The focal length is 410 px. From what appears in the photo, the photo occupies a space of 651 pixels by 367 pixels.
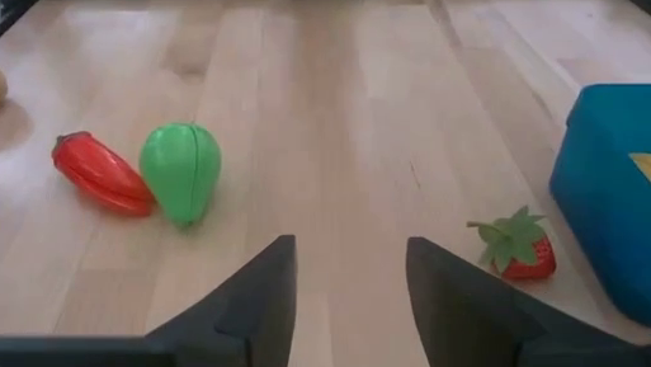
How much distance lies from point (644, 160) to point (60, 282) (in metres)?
0.349

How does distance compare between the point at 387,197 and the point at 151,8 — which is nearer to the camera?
the point at 387,197

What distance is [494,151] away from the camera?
0.310 metres

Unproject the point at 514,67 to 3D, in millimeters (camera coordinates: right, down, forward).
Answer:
(178, -108, 396)

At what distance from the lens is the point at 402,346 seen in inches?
8.05

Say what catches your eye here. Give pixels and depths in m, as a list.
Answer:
- red pepper (99, 173): 0.255 m

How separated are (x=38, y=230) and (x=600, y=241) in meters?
0.329

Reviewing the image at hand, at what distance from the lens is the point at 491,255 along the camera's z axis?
226 millimetres

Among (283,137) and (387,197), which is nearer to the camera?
(387,197)

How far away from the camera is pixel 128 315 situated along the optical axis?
0.685 ft

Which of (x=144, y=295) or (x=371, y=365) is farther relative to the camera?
(x=144, y=295)

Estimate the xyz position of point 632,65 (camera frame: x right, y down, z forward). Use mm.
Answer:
(292, -112, 403)

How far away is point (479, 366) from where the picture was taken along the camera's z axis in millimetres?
71

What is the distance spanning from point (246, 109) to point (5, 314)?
0.214m

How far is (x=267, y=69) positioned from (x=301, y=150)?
12.2cm

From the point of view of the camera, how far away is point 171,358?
3.9 cm

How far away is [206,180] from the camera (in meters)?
0.248

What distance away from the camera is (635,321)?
216mm
